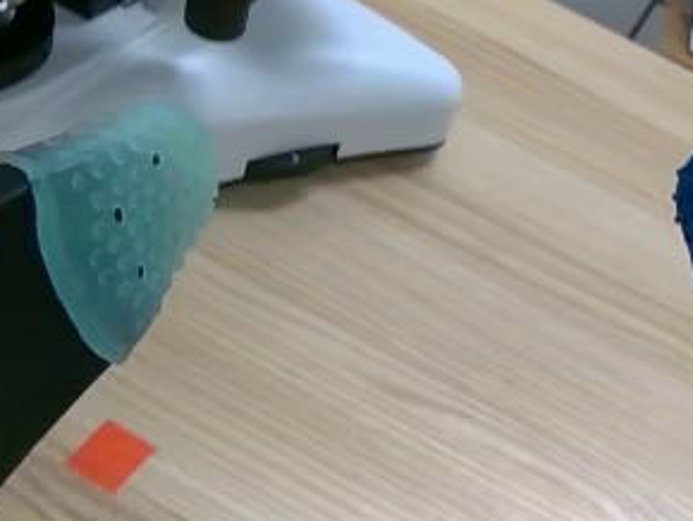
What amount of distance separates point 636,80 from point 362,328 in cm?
27.3

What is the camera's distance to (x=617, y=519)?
1.131ft

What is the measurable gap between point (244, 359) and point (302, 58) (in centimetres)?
12.5

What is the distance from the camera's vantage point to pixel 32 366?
115 mm

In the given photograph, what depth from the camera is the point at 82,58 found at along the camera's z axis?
0.335 meters

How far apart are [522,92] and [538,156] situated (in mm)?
51

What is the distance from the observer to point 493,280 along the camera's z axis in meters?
0.409

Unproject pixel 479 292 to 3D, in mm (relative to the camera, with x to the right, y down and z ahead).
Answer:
(57, 14, 402)

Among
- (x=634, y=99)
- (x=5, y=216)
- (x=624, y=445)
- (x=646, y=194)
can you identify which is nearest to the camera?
(x=5, y=216)

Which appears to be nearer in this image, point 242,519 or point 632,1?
point 242,519

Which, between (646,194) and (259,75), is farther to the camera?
(646,194)

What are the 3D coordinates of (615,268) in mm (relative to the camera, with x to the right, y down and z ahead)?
(126, 5, 431)

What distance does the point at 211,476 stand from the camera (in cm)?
32.5

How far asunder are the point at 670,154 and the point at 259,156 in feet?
0.790

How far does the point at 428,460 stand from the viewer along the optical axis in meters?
0.346

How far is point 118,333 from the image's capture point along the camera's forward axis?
0.130 metres

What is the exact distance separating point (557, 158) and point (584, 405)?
0.150m

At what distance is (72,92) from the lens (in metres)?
0.329

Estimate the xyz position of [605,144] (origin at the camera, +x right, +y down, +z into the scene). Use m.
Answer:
(0.141, -0.062, 0.494)

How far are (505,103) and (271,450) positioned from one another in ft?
0.798

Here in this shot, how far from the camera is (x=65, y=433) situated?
0.324 m

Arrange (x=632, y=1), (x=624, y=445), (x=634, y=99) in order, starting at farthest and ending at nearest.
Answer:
(x=632, y=1) → (x=634, y=99) → (x=624, y=445)
